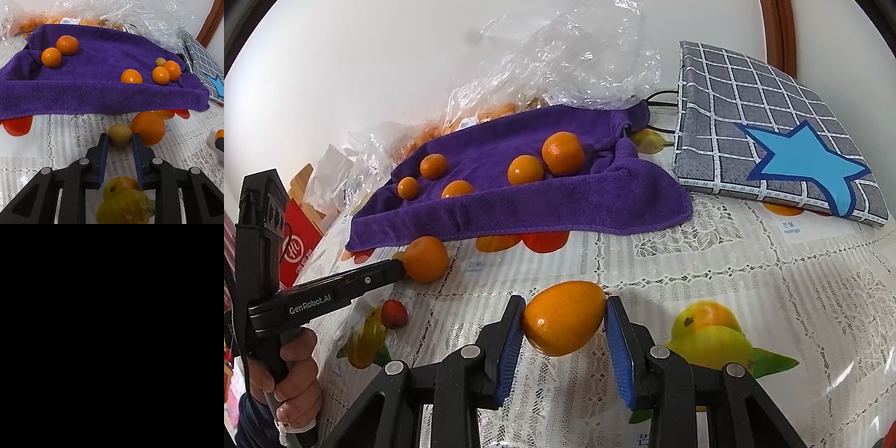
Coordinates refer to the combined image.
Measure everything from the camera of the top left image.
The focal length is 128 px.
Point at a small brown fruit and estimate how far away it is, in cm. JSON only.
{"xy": [119, 134], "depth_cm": 11.9}
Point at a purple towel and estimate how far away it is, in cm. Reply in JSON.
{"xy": [88, 84], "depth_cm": 12.6}
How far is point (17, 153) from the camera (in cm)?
8.7
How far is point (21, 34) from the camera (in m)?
0.217
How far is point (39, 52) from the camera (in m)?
0.153
